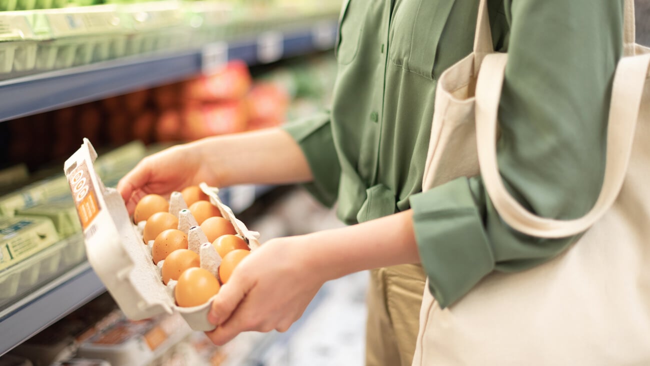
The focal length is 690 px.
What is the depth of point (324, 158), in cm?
104.9
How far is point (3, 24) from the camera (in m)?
0.872
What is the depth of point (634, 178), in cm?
72.7
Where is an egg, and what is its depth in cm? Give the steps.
Pixel: (195, 287)
Edges: (176, 298), (216, 277)
Size in the image = √((216 − 176)² + (298 − 277)²) = 45 px
Physical size ≈ 4.6 cm
Depth = focal length × physical size ÷ size in the image = 690 × 4.6 ÷ 45 = 70.5 cm
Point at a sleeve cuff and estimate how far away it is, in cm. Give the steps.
Pixel: (450, 240)
Edges: (444, 184), (458, 298)
Size in the image = √((458 − 444)² + (298 − 184)²) = 115 px
Physical size ≈ 11.7 cm
Depth = focal length × physical size ÷ size in the image = 690 × 11.7 ÷ 115 = 70.2 cm
